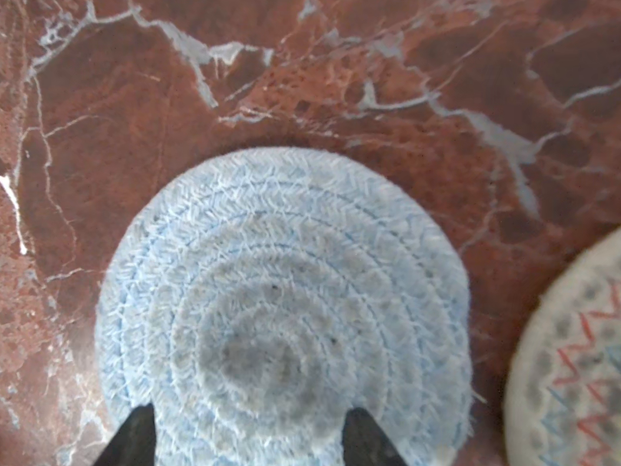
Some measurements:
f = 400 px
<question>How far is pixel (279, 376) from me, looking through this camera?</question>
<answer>It's roughly 11.3 centimeters from the lens.</answer>
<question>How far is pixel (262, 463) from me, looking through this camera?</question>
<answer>It's roughly 11.6 centimeters from the lens.</answer>
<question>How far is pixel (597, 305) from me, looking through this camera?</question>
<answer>It's roughly 10.5 centimeters from the lens.</answer>
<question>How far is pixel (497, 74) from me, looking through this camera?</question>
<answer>It's roughly 10.6 centimeters from the lens.</answer>
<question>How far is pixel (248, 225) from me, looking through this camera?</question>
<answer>It's roughly 10.9 centimeters from the lens.</answer>
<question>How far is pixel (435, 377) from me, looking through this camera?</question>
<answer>It's roughly 11.0 centimeters from the lens.</answer>
